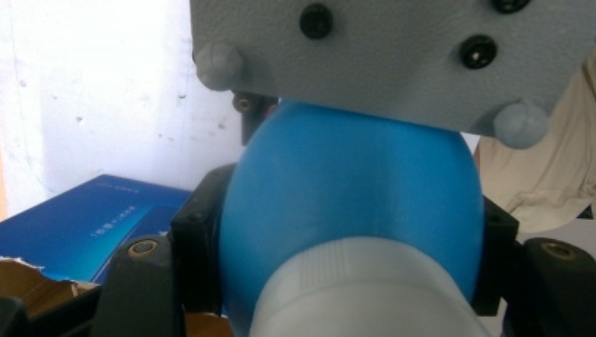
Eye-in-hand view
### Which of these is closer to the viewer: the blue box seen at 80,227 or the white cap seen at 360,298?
the white cap

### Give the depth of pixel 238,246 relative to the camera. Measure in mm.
76 mm

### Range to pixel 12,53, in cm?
32.2 cm

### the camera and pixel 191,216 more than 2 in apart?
yes

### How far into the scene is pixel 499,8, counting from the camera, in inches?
2.2 in

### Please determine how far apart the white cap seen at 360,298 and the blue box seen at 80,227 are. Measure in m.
0.278 m

